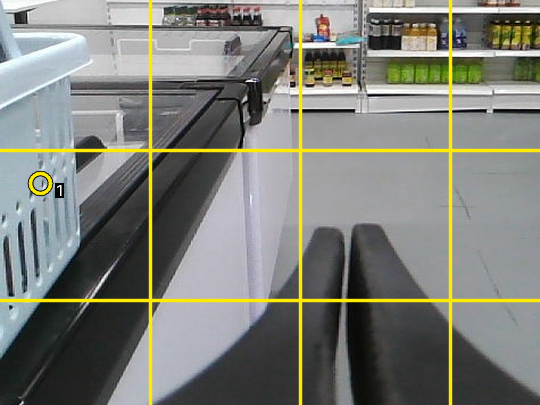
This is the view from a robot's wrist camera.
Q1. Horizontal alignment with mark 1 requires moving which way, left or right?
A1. Left

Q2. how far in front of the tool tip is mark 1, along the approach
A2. Roughly 0.192 metres

